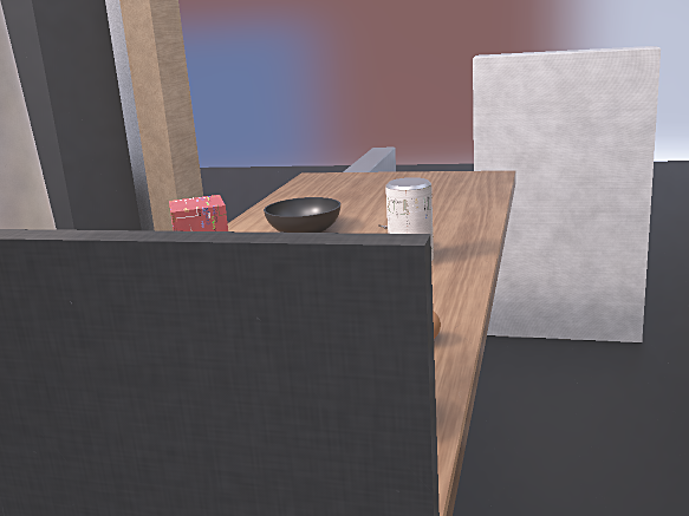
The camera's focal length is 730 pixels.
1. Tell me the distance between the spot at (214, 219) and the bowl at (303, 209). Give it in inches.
13.4
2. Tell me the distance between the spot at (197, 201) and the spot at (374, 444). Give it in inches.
27.6
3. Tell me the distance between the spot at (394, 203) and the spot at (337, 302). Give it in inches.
26.5
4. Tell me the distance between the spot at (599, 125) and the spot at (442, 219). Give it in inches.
45.2
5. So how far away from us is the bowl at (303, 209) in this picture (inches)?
52.6
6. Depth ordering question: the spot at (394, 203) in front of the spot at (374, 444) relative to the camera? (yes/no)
No.
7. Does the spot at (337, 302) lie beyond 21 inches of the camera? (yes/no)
No.
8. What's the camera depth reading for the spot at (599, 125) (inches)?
87.7
